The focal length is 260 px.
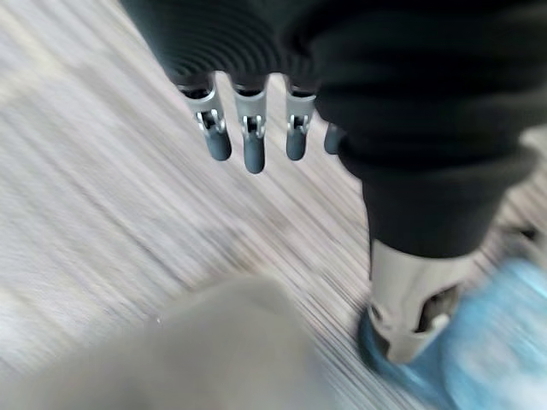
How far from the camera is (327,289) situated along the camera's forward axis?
57.7 centimetres

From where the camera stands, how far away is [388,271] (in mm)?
75

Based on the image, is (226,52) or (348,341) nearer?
(226,52)

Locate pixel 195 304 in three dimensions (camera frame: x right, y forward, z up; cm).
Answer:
(-15.8, 47.6, -17.0)

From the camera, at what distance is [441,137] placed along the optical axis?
0.159 ft

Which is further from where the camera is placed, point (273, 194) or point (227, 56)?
point (273, 194)

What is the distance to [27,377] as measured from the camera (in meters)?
0.370

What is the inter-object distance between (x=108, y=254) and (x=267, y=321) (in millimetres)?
316

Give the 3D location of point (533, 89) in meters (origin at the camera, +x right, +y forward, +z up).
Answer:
(0.043, 0.043, 0.021)

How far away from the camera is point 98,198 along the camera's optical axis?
1.543ft

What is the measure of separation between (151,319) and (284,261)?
0.267 meters

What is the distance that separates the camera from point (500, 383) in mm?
289

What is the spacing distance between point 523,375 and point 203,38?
42.5cm

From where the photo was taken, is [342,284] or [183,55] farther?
[342,284]

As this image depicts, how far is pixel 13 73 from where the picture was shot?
0.475 metres

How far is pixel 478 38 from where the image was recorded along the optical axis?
0.132 ft

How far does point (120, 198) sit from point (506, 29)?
0.555 m

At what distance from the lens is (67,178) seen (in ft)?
1.513

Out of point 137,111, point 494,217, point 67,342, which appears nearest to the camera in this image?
point 494,217

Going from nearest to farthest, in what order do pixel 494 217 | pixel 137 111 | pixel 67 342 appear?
pixel 494 217 → pixel 67 342 → pixel 137 111

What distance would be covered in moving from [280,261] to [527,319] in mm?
388

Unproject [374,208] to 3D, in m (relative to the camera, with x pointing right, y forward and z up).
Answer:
(0.024, 0.066, 0.001)

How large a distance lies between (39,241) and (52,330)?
0.143 metres
